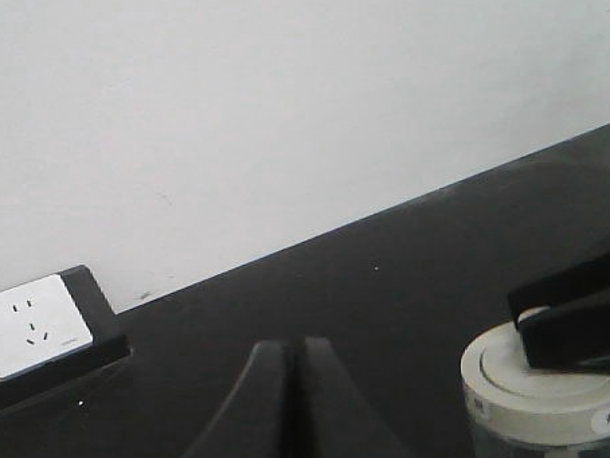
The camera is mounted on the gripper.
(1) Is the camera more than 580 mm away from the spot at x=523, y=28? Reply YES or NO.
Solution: YES
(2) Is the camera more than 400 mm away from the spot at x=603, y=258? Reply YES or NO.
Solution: NO
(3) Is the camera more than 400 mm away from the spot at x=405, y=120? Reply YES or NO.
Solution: YES
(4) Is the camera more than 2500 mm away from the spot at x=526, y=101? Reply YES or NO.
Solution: NO
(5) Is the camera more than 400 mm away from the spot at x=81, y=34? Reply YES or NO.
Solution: YES
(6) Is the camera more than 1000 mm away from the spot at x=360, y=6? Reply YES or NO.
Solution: NO
